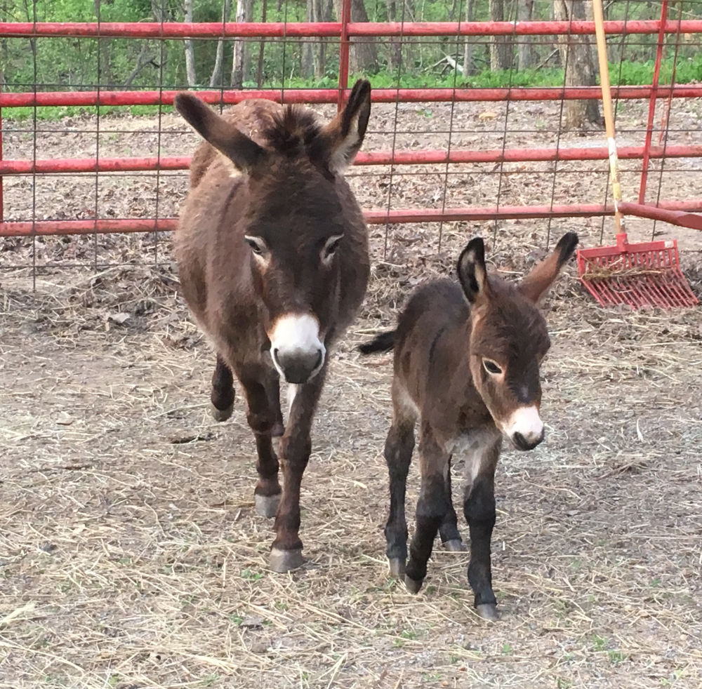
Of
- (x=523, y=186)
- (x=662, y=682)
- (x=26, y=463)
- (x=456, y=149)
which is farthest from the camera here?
(x=456, y=149)

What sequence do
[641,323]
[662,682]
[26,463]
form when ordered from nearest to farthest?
[662,682] < [26,463] < [641,323]

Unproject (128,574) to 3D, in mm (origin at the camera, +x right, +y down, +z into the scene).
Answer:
(-857, 887, 3613)

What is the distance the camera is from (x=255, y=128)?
13.8 feet

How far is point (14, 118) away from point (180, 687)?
12581 millimetres

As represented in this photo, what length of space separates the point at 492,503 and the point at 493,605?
1.23 ft

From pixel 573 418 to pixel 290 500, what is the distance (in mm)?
2063

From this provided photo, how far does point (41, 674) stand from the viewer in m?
2.99

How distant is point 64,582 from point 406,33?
192 inches

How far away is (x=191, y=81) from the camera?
21125 mm

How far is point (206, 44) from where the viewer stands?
24750 millimetres

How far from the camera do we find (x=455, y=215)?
7.18m

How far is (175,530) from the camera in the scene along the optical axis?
400cm

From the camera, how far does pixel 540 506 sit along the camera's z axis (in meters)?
4.27

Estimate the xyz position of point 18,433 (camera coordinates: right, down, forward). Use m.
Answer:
(-1.72, 0.46, 4.86)

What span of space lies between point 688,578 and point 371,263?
413cm

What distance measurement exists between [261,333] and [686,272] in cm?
477

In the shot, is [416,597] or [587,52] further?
[587,52]

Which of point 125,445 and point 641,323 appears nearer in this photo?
point 125,445

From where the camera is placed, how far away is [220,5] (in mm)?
27766

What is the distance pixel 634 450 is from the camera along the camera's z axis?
4840 millimetres

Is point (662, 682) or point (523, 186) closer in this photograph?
point (662, 682)

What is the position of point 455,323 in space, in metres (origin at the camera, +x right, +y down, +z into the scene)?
(0.39, -0.08, 3.48)
